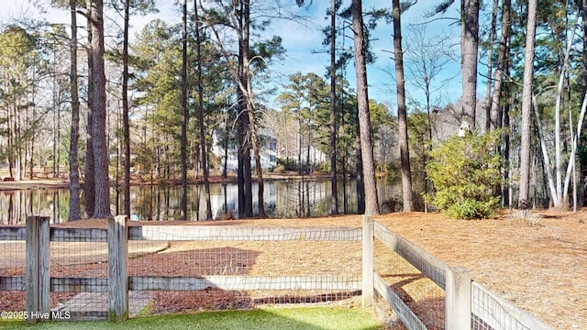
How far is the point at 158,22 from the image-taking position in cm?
2283

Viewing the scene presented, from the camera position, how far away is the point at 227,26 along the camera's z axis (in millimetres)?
12688

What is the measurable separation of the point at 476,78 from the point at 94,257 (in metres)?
9.93

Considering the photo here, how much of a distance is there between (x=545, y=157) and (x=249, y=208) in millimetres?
10729

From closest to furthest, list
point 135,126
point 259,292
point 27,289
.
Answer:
point 27,289
point 259,292
point 135,126

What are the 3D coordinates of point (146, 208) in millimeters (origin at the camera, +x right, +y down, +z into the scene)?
(-9016, 2668, 21766)

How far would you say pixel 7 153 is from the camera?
2627cm

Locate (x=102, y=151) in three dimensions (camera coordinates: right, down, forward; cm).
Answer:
(-502, -35, 933)

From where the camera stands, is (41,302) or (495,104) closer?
(41,302)

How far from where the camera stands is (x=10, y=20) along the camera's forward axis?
10398 millimetres

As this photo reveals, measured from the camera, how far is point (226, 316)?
10.4 feet

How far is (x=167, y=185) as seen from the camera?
31.0 metres

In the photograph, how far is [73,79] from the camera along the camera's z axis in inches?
476

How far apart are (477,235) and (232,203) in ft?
64.3

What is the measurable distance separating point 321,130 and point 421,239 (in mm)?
30074

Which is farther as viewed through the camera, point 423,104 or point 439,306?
point 423,104

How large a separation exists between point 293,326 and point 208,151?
3127 centimetres

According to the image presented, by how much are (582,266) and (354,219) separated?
16.9ft

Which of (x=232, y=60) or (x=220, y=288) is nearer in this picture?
(x=220, y=288)

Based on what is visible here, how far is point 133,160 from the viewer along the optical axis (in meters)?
27.5

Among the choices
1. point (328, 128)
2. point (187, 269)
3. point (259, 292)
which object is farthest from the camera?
point (328, 128)

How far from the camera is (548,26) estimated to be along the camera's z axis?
12.9 m

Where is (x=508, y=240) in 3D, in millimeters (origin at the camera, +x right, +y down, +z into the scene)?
(3579, 1259, 5914)
